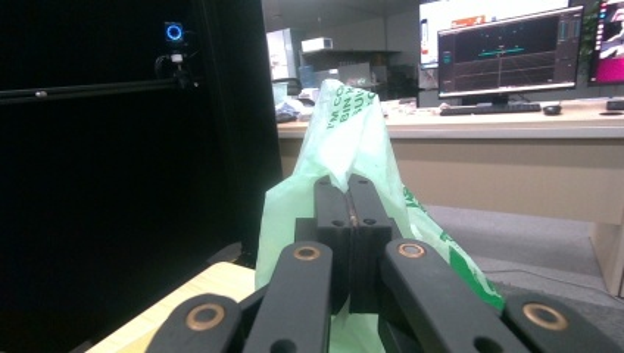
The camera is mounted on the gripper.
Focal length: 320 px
What's the depth to the spot at pixel (393, 91)? Tell me briefly. I'd say 5.0 m.
What's the depth to the spot at pixel (454, 125)? Tell me briefly. I'd say 1.4 m.
What's the depth to the spot at pixel (111, 47)? Tell me briefly. I'd say 1.1 m.
